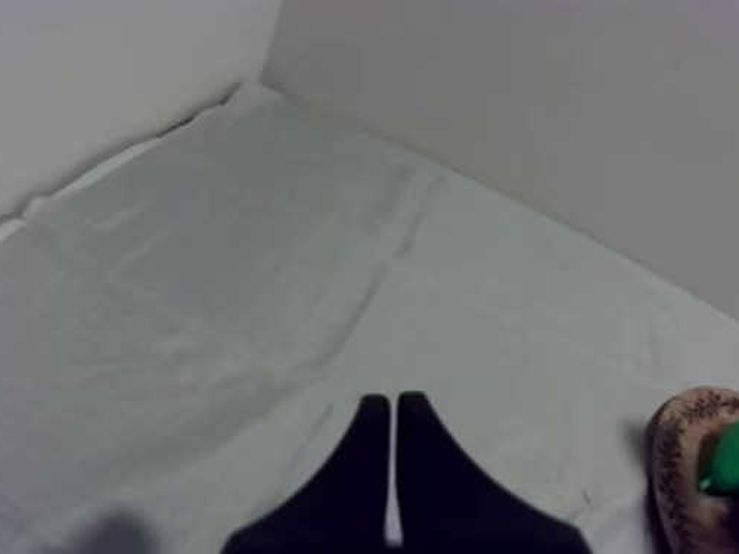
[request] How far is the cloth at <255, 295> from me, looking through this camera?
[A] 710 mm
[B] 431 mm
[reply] [B]
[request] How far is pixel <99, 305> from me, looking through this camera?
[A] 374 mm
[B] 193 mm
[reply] [A]
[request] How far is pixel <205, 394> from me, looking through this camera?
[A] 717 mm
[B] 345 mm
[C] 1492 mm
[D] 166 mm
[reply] [B]
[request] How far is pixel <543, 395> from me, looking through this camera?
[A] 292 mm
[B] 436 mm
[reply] [B]
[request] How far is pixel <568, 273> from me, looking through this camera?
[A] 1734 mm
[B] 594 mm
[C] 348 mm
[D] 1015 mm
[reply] [B]
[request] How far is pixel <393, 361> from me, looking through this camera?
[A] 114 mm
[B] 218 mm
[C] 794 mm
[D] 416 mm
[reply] [D]
